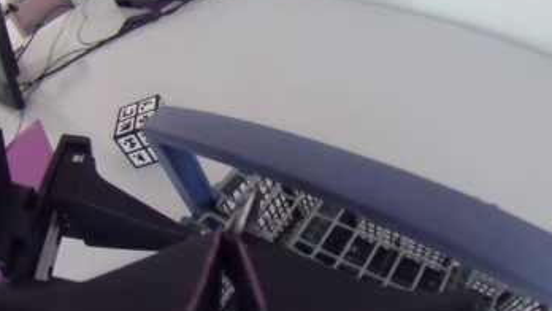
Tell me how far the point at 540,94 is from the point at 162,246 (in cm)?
45.7

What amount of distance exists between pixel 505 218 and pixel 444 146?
301 millimetres

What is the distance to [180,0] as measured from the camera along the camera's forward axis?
79.4 centimetres

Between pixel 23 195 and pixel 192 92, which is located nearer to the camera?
pixel 23 195

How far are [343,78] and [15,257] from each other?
42.4cm

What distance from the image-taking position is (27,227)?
139 mm

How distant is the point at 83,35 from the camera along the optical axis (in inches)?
33.93

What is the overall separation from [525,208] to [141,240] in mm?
333

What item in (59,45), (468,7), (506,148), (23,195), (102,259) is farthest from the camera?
(59,45)

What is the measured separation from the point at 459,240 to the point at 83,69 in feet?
2.67

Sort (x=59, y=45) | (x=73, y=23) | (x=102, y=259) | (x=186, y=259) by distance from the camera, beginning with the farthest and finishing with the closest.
(x=73, y=23), (x=59, y=45), (x=102, y=259), (x=186, y=259)

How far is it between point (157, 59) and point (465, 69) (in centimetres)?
52.1

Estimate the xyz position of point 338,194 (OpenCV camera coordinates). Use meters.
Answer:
(0.017, 0.011, 0.099)

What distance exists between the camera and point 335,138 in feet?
1.33

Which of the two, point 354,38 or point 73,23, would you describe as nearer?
point 354,38

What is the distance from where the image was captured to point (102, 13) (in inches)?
37.05

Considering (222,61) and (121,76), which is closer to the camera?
(222,61)

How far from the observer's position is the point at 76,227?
0.18m

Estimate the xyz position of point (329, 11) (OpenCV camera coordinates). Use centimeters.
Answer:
(9.8, -24.9, 59.3)

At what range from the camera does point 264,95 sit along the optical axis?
19.00 inches

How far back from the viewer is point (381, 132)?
15.46 inches

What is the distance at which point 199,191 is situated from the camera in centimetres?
20.1

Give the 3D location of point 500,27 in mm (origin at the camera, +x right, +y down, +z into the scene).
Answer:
(349, -188, 450)
